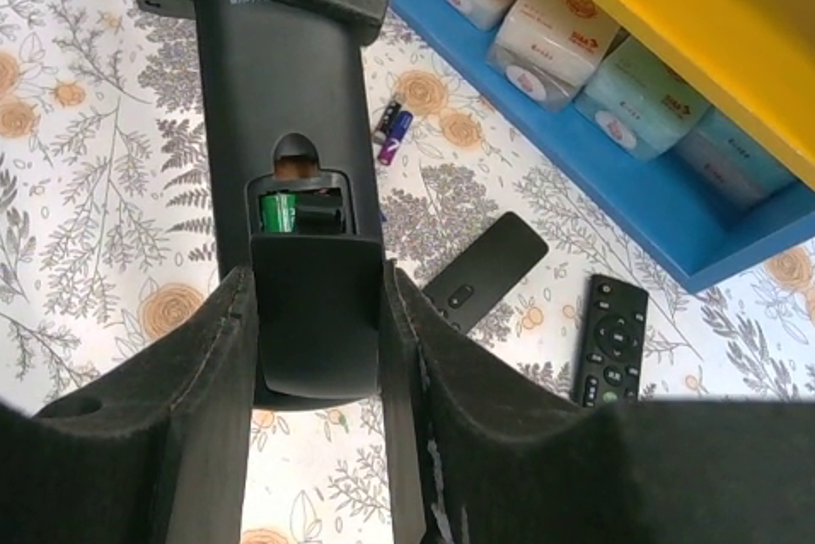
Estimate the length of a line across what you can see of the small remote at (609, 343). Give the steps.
Physical span ≈ 3.8 cm
Opposite edges: (582, 339), (641, 348)
Apparent span = √((641 − 582)² + (348 − 339)²) = 60 px
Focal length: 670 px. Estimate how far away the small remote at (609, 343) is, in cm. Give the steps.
Depth = focal length × physical span / apparent span = 670 × 3.8 / 60 = 42.4 cm
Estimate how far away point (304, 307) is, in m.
0.149
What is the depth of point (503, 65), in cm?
48.3
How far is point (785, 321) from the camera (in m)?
0.452
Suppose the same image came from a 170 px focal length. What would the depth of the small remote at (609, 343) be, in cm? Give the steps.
Depth = focal length × physical span / apparent span = 170 × 3.8 / 60 = 10.8 cm
